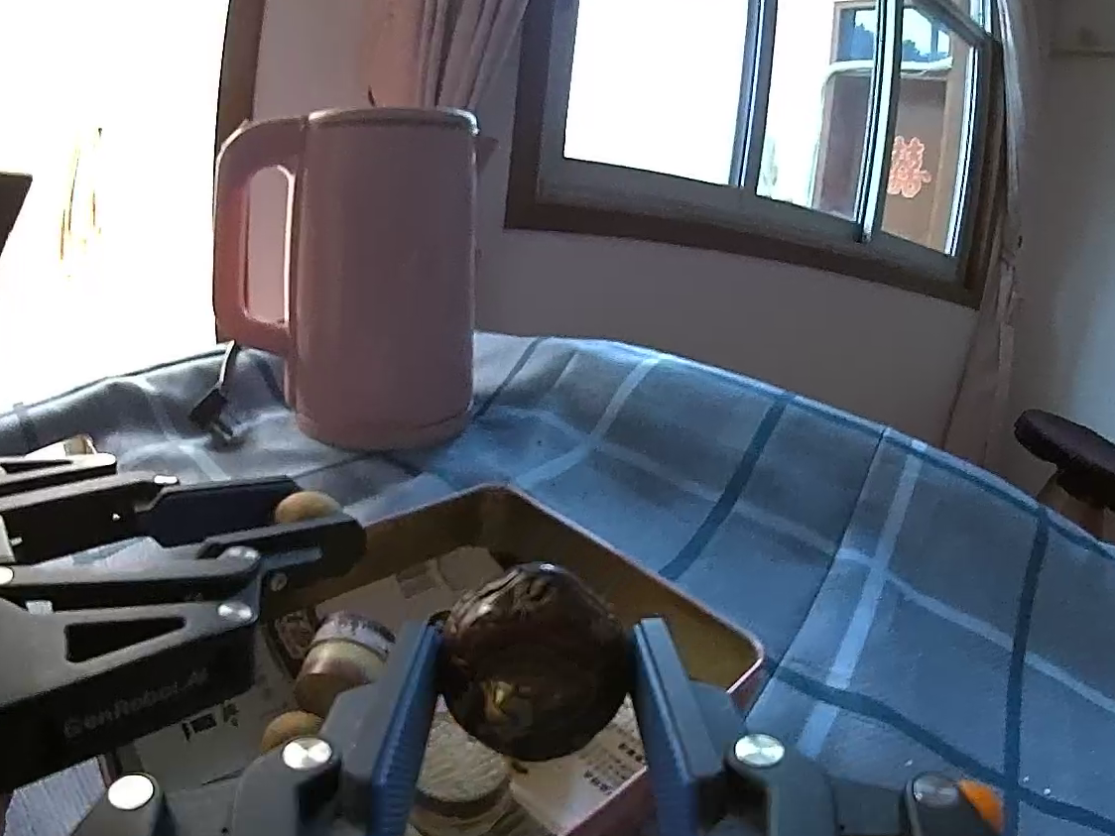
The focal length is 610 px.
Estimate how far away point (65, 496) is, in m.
0.134
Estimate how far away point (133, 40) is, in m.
0.879
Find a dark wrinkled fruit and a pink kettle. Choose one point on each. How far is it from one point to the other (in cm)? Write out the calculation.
Dark wrinkled fruit: at (538, 669), depth ~ 10.7 cm
Pink kettle: at (373, 338), depth ~ 37.7 cm
Difference in the image plane ~ 16.3 cm
Depth difference = 37.7 - 10.7 = 27.0 cm
Distance = sqrt(difference in the image plane**2 + depth difference**2) = sqrt(16.3**2 + 27.0**2) = 31.5 cm
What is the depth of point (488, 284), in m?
1.149
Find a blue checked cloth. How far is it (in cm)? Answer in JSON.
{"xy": [934, 625], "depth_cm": 26.7}
